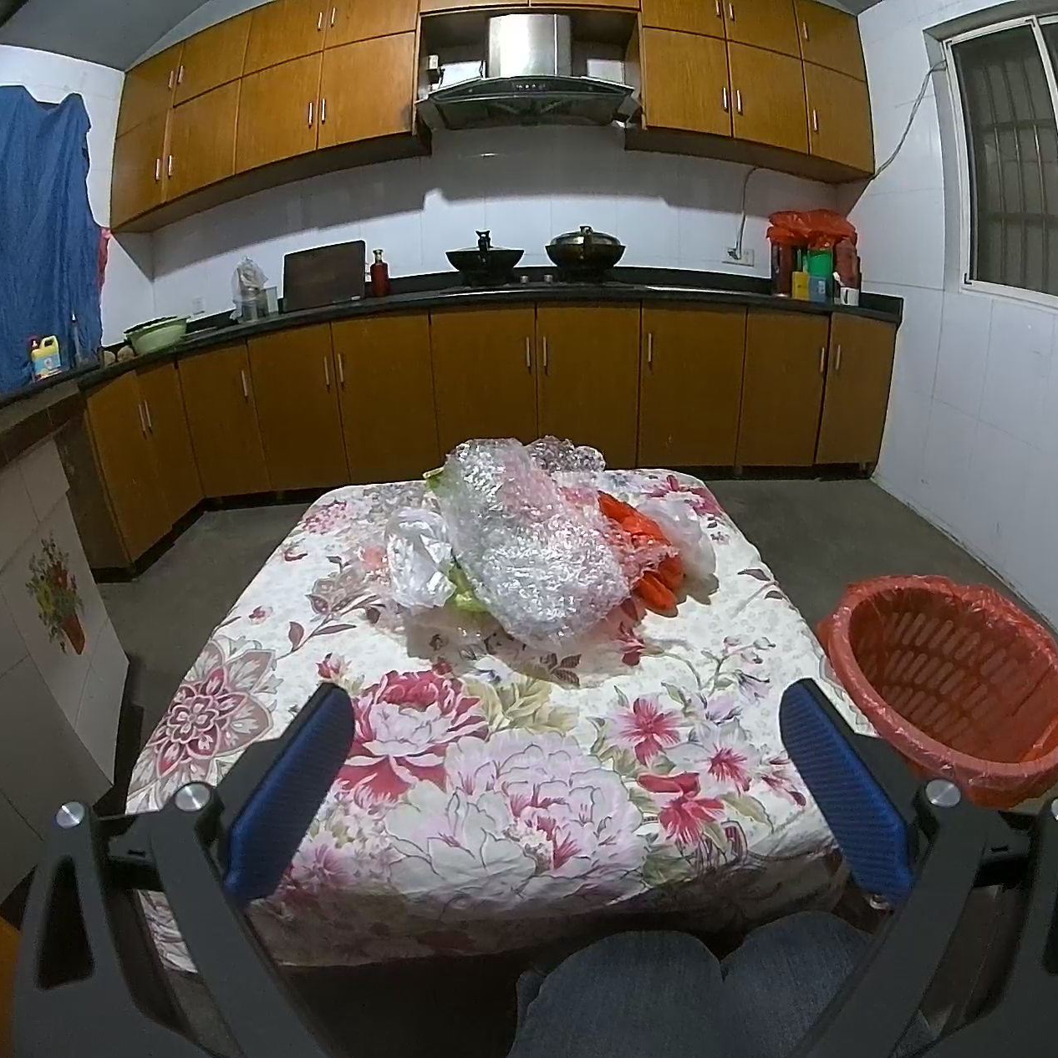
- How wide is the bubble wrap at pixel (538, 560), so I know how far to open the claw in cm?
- about 12.0 cm
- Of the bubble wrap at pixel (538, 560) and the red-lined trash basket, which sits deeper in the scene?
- the red-lined trash basket
